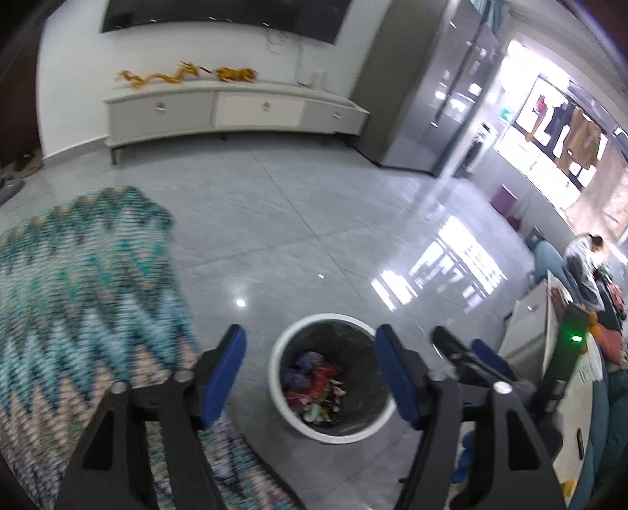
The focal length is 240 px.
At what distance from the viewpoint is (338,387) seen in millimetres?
527

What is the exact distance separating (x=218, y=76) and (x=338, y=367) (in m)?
1.586

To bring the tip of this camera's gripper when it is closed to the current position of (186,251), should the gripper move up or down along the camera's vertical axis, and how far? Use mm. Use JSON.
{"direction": "up", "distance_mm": 82}

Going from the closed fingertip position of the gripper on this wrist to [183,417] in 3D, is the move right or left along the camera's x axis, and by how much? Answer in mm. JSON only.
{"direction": "left", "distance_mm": 39}

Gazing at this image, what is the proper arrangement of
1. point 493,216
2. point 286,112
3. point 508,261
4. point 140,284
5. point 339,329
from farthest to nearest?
point 493,216
point 508,261
point 286,112
point 339,329
point 140,284

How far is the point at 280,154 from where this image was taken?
4.714 ft

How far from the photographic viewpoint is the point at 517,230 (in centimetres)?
260.1

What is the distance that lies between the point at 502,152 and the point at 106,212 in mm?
4115

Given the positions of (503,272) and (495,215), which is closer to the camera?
(503,272)

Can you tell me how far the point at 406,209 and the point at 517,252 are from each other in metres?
1.823

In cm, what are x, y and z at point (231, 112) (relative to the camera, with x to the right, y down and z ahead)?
(-46.1, -89.1, 115.7)

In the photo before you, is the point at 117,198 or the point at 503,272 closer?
the point at 117,198

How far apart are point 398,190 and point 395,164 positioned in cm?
35.2

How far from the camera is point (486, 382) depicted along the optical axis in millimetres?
122

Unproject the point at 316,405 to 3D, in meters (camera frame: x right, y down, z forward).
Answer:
(0.013, 0.314, 0.479)

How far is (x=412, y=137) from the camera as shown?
1.647m

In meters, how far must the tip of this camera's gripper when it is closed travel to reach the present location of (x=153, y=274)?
0.156

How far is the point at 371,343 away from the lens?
472mm

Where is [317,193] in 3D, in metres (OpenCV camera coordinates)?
(0.038, -0.382, 1.257)

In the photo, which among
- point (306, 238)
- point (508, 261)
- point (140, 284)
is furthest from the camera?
point (508, 261)

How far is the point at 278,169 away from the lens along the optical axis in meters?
1.305

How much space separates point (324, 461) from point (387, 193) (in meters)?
1.542

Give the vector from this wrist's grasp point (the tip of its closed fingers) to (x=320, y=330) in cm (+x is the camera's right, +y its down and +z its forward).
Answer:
(2.0, 9.7, 34.9)

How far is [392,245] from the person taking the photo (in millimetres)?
1168

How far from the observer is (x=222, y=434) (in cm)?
13.2

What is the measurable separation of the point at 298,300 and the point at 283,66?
1.578 metres

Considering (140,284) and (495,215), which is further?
(495,215)
